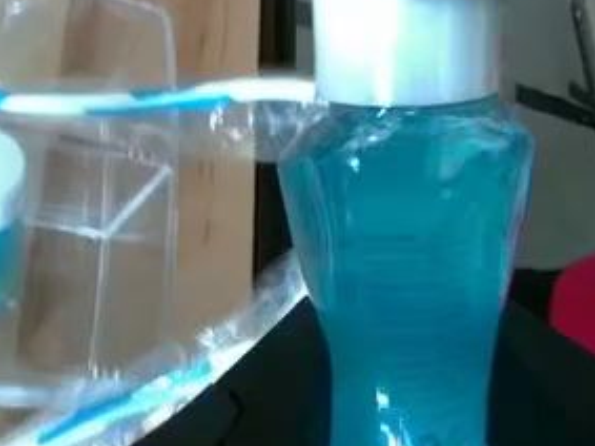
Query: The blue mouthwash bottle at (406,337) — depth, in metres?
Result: 0.084
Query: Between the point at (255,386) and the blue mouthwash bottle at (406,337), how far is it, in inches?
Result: 0.8
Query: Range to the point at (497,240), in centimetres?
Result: 8.2
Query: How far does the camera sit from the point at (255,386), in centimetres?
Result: 7.5
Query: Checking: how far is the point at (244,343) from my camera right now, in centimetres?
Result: 17.7
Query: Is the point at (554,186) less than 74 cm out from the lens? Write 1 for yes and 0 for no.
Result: 0
